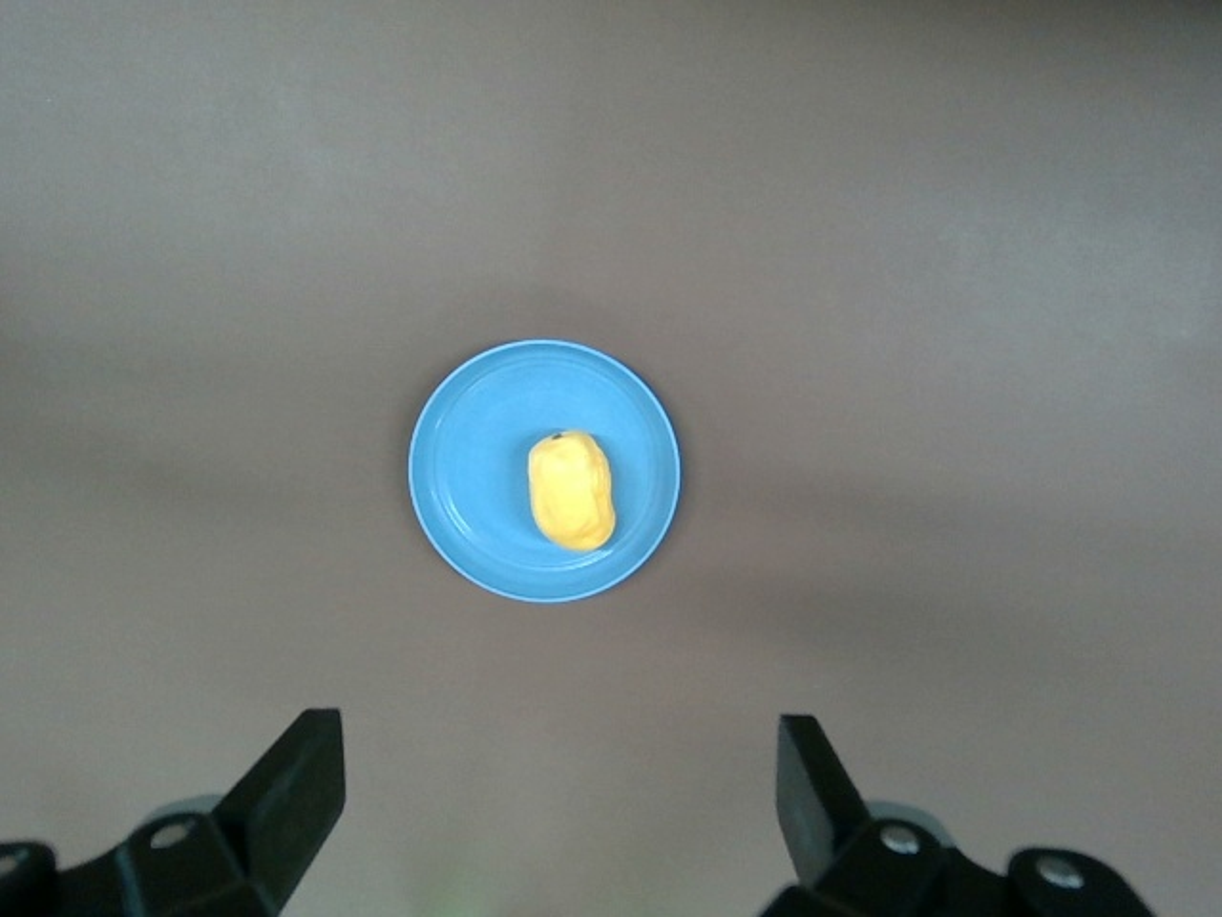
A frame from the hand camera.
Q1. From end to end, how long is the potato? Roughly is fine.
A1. Roughly 9 centimetres.

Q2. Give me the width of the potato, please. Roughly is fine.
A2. Around 6 centimetres across.

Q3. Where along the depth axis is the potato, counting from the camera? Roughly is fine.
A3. Maybe 52 centimetres.

